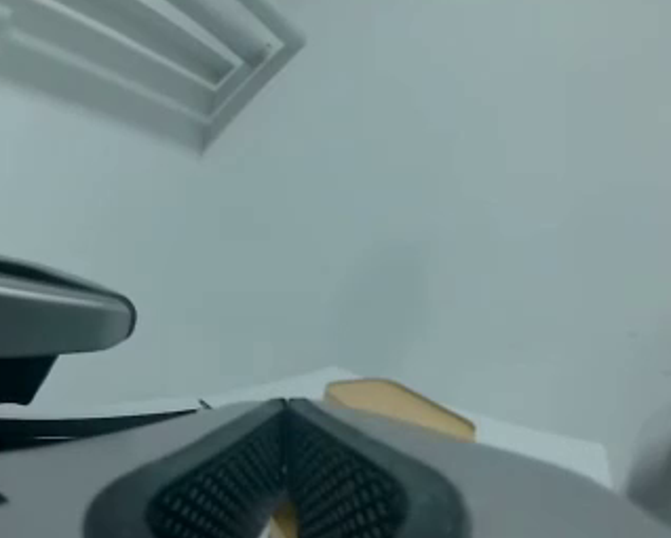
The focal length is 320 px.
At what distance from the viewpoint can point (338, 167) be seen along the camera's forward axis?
0.987 m

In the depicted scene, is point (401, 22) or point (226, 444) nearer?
point (226, 444)

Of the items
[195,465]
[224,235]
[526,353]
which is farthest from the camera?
[224,235]

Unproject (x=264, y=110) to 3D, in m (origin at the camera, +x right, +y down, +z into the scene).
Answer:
(-0.273, -0.635, 1.155)

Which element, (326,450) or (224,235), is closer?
(326,450)

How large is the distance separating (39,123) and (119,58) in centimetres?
43.1

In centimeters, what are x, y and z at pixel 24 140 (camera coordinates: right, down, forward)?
(-99.8, -40.5, 68.4)

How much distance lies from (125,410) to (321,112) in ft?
3.398

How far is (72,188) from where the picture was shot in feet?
2.838

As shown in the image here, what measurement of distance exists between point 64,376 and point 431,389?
1231 millimetres

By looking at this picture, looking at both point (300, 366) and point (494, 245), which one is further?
point (300, 366)

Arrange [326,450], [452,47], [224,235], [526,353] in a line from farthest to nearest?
[224,235]
[452,47]
[526,353]
[326,450]

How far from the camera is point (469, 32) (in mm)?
796

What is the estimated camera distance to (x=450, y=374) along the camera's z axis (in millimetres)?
798

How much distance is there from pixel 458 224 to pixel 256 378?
0.832 meters

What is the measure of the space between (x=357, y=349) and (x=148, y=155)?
1.100 meters

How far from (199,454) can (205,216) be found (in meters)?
1.338

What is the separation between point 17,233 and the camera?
2.351ft

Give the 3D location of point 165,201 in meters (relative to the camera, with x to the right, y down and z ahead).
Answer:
(-0.719, -0.283, 1.207)

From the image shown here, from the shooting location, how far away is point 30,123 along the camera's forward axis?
691 millimetres

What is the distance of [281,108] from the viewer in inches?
43.85

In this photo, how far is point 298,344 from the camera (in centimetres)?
101.6

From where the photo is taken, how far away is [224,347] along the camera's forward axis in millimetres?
1173
